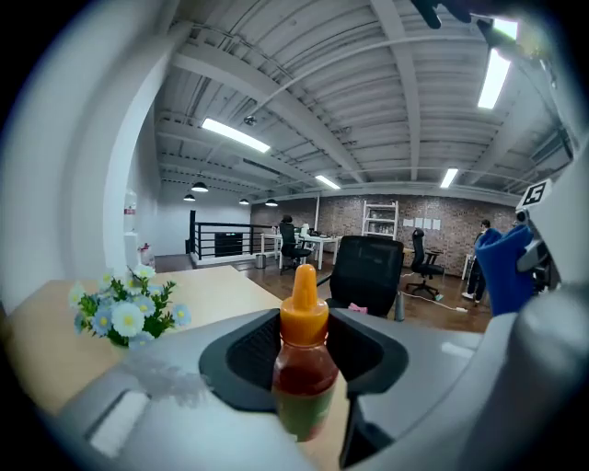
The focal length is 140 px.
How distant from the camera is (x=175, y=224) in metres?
4.44

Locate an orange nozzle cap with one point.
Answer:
(305, 318)

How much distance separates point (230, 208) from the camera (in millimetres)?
5844

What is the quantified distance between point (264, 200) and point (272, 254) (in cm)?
299.0

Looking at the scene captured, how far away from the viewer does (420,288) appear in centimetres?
204.7

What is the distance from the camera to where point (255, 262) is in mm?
3475

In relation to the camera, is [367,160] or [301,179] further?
[301,179]

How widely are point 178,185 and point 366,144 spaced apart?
256.24 inches

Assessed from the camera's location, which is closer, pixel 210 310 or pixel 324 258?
pixel 210 310

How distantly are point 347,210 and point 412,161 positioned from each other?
2715 millimetres

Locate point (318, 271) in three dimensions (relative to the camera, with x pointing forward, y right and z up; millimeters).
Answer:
(3218, 497, -803)

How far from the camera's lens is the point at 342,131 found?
2.27 metres

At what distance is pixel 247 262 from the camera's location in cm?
342.1

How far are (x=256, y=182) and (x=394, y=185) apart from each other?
15.956 ft

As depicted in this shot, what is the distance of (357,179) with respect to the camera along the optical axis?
3.88 metres

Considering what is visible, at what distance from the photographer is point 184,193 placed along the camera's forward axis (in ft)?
14.92

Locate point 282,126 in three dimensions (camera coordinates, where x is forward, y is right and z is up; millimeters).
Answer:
(2286, -290, 2186)

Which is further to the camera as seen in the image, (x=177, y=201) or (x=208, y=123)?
(x=177, y=201)
